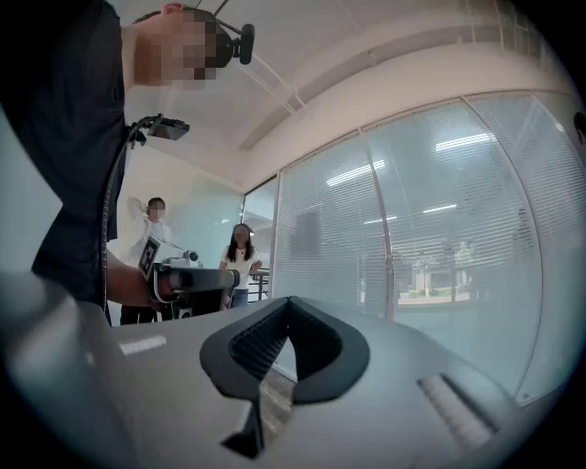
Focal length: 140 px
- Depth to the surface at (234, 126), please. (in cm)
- I'd say 197.8 centimetres.
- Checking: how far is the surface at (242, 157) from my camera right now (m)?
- Its depth is about 2.334 metres.
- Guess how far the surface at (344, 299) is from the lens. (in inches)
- The depth is 33.9 inches.
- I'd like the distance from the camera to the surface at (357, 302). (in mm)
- 802 millimetres.
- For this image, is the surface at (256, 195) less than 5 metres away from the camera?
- yes
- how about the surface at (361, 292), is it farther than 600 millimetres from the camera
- yes
